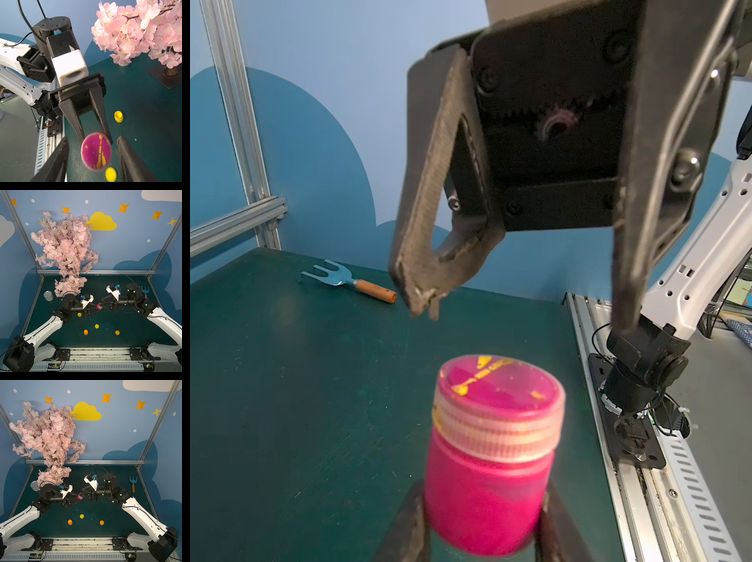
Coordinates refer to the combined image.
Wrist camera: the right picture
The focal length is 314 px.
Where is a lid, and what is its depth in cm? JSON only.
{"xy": [499, 404], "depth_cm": 7.4}
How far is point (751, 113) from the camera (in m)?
0.33
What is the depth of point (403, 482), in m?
0.34
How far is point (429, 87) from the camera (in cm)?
9.9
